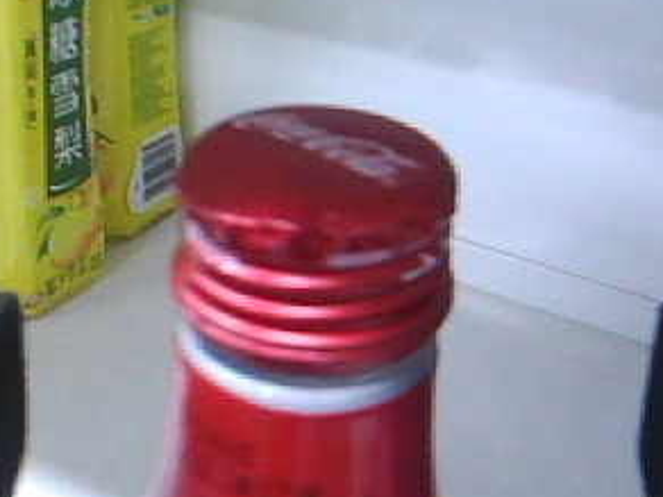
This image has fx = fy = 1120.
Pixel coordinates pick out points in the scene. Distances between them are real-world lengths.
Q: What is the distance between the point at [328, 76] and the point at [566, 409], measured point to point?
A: about 0.16 metres
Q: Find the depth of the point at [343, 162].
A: about 0.11 metres
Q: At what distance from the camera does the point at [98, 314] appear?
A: about 0.42 metres
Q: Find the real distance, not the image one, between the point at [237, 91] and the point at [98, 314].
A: about 0.11 metres
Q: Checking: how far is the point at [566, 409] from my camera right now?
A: about 0.39 metres
